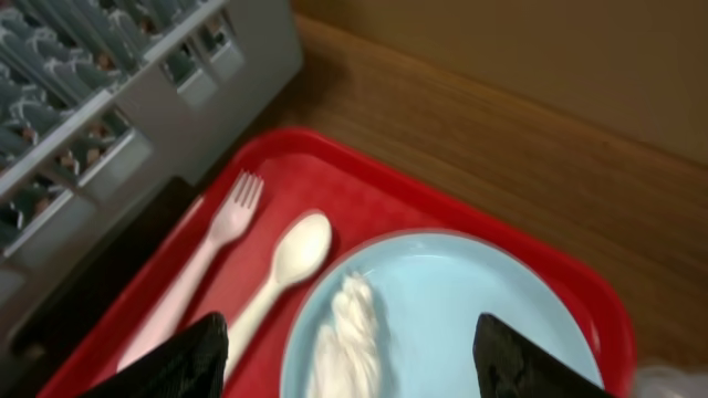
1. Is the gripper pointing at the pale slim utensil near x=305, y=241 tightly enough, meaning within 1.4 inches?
no
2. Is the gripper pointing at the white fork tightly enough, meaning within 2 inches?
no
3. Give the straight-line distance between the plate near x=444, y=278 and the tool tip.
The gap is 6 inches.
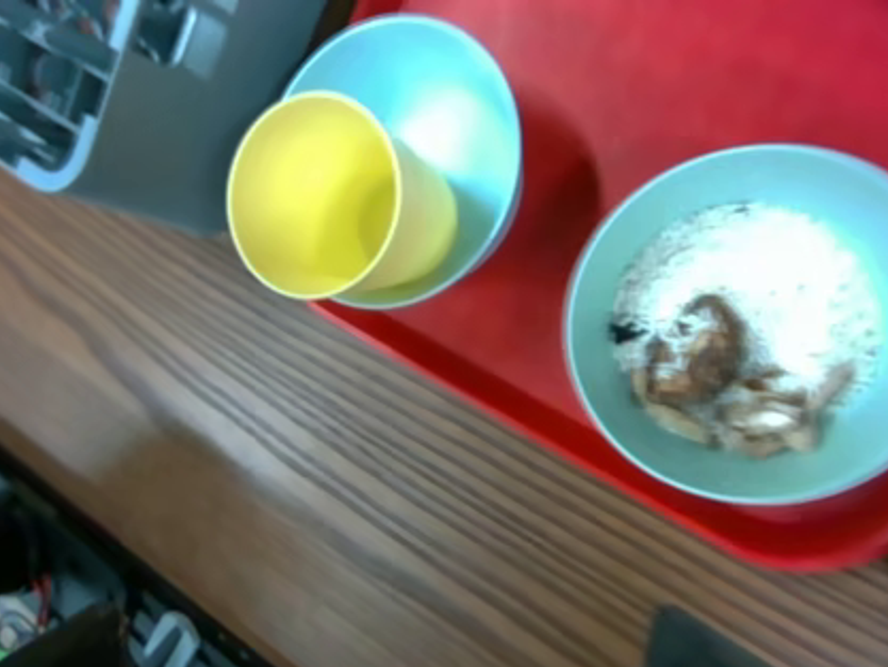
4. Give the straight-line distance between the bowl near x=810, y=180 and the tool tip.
The gap is 9 inches.
